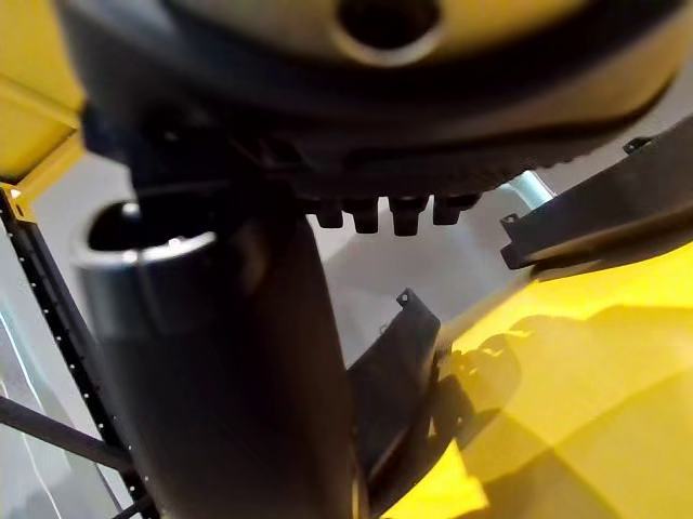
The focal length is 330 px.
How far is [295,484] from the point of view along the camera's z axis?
0.212 ft

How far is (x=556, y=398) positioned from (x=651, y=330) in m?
0.040

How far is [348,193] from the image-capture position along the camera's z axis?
0.072 metres

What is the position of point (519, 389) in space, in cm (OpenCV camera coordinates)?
(6.8, 5.1, 13.5)

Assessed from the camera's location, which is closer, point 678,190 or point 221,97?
point 221,97

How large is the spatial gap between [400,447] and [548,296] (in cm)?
12.7

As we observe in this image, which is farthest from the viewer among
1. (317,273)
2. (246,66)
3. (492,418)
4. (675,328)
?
(492,418)

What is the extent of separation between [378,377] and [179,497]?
92 mm

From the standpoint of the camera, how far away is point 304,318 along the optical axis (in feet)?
0.212

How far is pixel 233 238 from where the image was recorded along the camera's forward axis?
5.0 centimetres

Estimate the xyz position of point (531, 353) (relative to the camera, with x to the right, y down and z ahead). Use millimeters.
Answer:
(81, 40, 149)

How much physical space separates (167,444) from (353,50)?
0.242ft

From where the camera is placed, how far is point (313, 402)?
0.066 meters

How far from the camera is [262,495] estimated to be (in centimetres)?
6.3

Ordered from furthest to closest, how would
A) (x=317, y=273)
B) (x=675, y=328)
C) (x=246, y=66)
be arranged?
(x=675, y=328) > (x=317, y=273) > (x=246, y=66)

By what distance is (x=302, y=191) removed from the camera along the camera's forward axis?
2.66 inches

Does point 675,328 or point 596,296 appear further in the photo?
point 596,296

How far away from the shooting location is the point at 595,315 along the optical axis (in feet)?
0.453

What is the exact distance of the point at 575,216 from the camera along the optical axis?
0.199 metres

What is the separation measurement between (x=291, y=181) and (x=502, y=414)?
0.139 m

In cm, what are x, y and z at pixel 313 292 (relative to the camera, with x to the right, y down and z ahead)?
(-0.9, 0.6, 6.9)

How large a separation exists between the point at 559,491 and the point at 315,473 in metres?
0.098

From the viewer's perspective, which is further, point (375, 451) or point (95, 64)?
point (375, 451)
